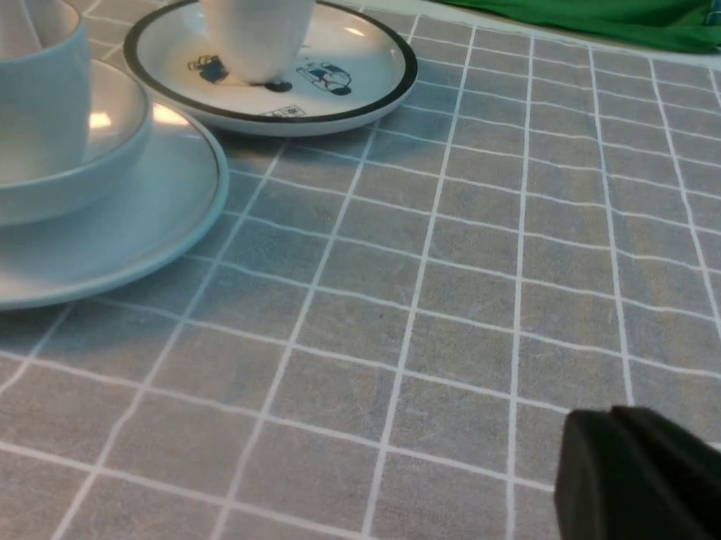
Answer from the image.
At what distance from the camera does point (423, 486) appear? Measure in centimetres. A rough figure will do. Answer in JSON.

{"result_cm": 25}

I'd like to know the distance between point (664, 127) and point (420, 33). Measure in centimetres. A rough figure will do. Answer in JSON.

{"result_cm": 21}

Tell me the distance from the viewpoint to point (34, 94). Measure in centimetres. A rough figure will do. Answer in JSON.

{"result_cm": 29}

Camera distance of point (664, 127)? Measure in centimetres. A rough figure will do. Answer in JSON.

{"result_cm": 49}

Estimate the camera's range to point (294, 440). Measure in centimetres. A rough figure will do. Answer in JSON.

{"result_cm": 26}

